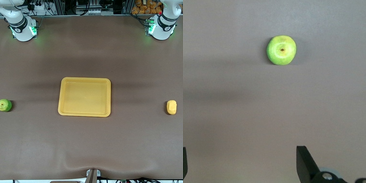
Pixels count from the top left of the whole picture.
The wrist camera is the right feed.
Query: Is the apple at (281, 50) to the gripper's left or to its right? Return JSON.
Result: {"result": "right"}
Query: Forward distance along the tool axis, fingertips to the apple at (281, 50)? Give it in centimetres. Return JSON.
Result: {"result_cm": 32.1}
